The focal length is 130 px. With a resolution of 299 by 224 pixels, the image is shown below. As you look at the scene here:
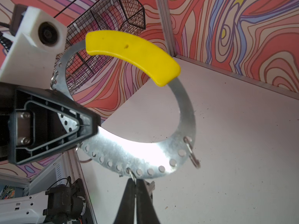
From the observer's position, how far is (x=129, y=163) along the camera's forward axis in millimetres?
102

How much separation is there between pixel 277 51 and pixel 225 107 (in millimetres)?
201

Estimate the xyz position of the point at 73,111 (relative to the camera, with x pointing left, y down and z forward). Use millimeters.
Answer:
(65, -1, 102)

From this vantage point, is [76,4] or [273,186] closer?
[273,186]

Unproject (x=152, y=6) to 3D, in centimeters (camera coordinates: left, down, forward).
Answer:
(-1.2, -45.1, 59.0)

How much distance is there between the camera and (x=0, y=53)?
1.132 ft

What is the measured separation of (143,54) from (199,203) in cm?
41.8

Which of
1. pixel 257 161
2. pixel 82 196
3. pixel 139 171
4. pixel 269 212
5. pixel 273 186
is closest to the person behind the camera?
pixel 139 171

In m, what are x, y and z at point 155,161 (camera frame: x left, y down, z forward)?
(-0.004, 0.034, 0.097)

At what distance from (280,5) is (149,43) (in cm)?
48.9

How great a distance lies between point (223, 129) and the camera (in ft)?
1.508

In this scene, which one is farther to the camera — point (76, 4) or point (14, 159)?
point (76, 4)

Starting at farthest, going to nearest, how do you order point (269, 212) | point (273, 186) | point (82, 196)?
1. point (82, 196)
2. point (273, 186)
3. point (269, 212)

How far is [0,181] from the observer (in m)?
0.493

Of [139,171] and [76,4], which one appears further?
[76,4]

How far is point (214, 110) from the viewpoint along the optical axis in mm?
506

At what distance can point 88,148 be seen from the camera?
0.109 metres

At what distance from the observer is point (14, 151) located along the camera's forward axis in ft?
0.322

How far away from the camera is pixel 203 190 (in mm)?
385

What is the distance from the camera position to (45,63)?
0.129m

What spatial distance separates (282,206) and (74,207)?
55.4 cm

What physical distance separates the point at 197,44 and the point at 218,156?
1.556 feet

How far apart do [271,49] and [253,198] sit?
406 millimetres
